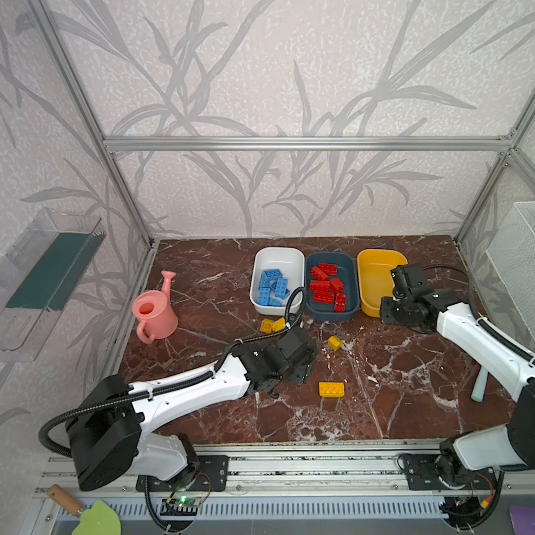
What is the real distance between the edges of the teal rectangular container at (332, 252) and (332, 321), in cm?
22.9
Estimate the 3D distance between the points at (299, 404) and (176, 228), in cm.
77.6
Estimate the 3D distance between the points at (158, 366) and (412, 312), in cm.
69.8
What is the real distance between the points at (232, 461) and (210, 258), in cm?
65.5
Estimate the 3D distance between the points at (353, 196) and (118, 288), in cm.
85.0
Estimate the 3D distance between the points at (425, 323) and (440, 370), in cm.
37.2
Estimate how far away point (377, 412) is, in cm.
84.1
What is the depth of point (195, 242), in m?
1.25
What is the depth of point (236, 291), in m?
1.09
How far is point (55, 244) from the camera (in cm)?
77.5
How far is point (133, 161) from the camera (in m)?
1.02
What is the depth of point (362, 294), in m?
1.00
